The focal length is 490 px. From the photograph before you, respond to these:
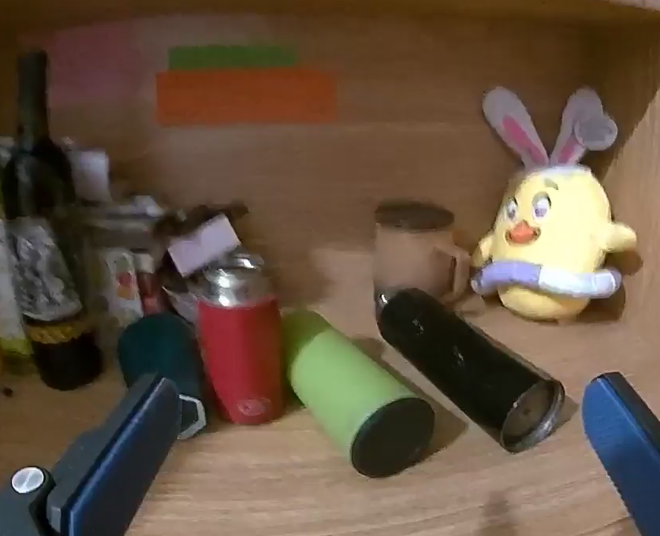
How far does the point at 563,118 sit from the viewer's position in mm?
530

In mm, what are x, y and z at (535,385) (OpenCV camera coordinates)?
(141, 83, 309)

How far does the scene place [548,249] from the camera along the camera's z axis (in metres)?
0.471

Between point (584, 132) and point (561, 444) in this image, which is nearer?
point (561, 444)

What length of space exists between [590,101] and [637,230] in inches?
6.77

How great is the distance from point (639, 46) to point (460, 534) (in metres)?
0.514

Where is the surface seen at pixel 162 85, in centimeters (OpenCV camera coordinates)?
(-19.2, -20.1, 49.5)

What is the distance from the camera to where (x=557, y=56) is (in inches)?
21.05

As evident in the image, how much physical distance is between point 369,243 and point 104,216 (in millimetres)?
314

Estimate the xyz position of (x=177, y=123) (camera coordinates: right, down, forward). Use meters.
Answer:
(-0.175, -0.160, 0.513)

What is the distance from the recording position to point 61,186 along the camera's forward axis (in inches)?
13.96

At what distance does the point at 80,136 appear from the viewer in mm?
497

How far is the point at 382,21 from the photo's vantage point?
50.0cm

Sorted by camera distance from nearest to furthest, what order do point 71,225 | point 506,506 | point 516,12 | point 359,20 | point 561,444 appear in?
point 506,506
point 561,444
point 71,225
point 516,12
point 359,20

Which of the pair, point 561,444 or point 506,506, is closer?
point 506,506

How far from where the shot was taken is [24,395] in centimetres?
37.8

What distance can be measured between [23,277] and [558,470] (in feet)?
1.465

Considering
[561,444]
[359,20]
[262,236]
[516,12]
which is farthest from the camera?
[262,236]

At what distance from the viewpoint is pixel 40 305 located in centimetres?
35.9

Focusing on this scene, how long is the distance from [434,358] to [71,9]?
46.6 centimetres

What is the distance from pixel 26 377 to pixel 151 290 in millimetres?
162

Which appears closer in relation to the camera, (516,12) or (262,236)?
(516,12)

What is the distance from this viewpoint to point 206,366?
36.7cm
